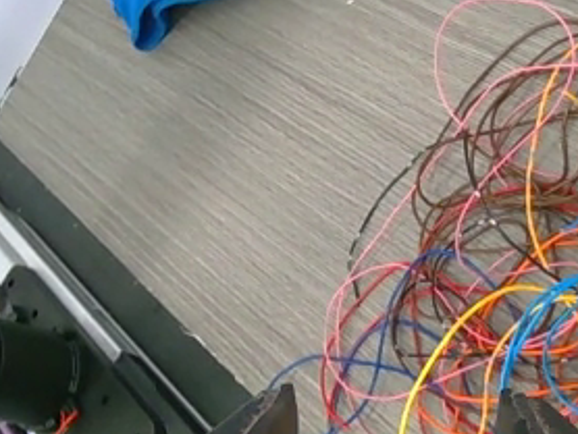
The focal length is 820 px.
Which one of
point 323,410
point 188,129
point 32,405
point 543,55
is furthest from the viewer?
point 188,129

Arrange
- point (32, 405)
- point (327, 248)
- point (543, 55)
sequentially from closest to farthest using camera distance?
point (543, 55)
point (327, 248)
point (32, 405)

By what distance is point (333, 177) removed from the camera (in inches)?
18.36

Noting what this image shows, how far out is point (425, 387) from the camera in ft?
1.233

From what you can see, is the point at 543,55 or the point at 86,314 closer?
the point at 543,55

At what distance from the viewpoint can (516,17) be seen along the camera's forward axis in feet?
1.390

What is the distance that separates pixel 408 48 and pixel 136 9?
20.1 centimetres

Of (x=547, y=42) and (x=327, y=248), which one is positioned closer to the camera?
(x=547, y=42)

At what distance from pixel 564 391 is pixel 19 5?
59.2 cm

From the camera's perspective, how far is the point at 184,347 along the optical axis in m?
0.504

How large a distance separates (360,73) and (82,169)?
235mm

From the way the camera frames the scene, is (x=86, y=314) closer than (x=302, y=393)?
No

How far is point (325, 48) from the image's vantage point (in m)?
0.501

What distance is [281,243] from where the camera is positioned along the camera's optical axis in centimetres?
47.5

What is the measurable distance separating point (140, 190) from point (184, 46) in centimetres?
10.2

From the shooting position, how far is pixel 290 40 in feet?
1.709

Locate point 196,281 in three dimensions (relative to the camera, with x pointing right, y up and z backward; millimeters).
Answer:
(-55, -40, -508)

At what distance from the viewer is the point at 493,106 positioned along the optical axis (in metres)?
0.398

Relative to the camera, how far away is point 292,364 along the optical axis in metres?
0.437

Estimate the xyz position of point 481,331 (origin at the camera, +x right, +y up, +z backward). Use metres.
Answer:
(0.090, -0.054, -0.373)

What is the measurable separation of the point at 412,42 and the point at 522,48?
2.69 inches

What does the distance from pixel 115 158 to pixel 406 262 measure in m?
0.258

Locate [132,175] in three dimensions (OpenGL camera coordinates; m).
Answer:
(-0.103, 0.026, -0.576)
